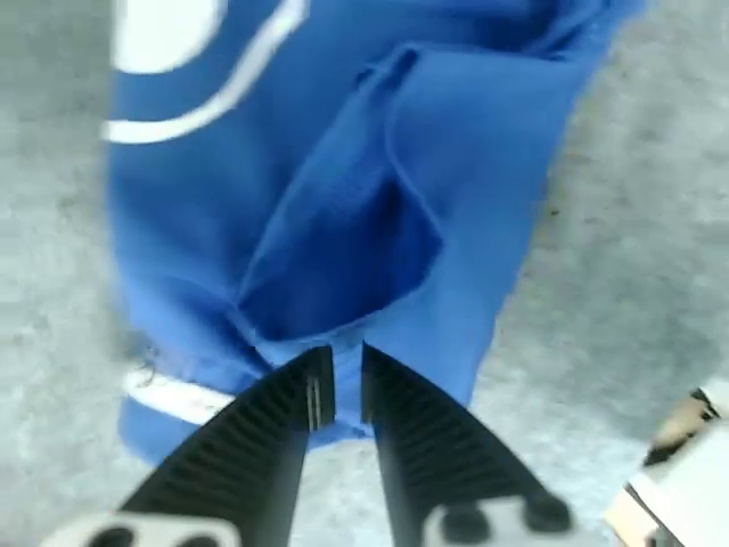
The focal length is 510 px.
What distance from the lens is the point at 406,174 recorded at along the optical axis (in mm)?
149

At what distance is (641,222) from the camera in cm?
17.6

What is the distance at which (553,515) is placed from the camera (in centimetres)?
7.5

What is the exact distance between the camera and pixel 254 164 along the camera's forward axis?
0.14 meters

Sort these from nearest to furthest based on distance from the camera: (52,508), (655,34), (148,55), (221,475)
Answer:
(221,475) < (148,55) < (655,34) < (52,508)

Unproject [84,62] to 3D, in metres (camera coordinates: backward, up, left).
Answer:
(-0.137, 0.056, 0.074)

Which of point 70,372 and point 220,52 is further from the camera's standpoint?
point 70,372

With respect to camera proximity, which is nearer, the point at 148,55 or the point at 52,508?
the point at 148,55

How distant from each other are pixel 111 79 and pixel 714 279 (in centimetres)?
20.6

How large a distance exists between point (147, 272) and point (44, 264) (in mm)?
42

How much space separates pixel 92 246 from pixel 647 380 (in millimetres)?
205

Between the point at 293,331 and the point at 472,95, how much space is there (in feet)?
0.28

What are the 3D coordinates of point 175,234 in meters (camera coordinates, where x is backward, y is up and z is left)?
(-0.143, 0.011, 0.051)

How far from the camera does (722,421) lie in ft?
0.69

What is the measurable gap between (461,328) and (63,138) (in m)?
0.13

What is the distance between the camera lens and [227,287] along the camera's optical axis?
0.491 ft

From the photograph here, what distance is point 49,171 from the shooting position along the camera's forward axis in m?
0.15

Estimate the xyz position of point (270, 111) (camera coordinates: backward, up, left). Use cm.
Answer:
(-14.1, 4.5, 2.5)

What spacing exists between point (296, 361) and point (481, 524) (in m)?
0.06

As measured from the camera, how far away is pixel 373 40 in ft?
0.45

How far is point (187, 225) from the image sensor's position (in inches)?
5.64

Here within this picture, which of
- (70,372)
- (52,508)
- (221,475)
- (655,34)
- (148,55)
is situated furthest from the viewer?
(52,508)
